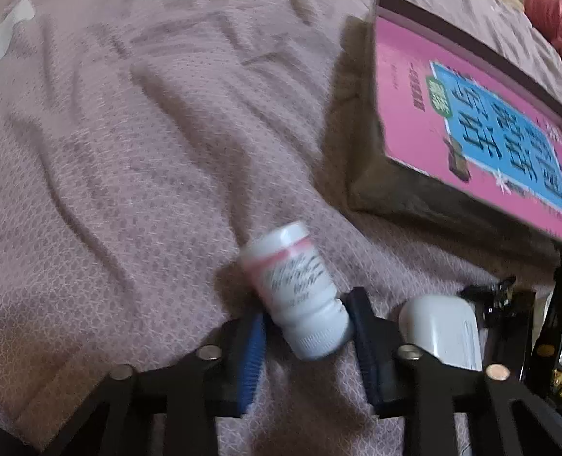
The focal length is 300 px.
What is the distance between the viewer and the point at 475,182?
15.3cm

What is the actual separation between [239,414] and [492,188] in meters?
0.187

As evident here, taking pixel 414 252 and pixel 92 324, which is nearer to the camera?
pixel 92 324

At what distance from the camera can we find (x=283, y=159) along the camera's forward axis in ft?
0.435

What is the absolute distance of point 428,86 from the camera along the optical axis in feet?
0.606

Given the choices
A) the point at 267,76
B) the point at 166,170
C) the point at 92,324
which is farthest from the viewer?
the point at 267,76

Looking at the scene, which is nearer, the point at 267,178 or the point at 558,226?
the point at 267,178

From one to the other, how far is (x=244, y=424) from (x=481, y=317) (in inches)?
5.26

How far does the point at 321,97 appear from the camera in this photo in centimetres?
15.5

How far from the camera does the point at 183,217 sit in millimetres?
117

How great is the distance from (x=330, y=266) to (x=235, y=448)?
8.3 centimetres

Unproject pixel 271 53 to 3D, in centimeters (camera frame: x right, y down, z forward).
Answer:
(-0.9, -11.2, 16.8)

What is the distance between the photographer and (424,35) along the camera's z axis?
0.223 metres

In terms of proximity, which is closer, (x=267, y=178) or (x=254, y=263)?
(x=254, y=263)

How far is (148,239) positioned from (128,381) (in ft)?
0.191

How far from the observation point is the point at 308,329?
9.6cm

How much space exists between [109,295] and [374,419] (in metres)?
0.114

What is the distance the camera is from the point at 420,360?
70 mm

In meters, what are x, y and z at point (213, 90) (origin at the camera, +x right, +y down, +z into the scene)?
(-0.037, -0.072, 0.141)

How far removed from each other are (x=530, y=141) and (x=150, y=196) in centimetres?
30.9

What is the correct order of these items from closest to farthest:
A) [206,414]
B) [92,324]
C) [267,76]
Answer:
[206,414], [92,324], [267,76]

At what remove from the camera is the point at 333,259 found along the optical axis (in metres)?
0.120

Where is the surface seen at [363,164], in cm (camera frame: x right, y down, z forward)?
(3.4, -2.6, 11.8)
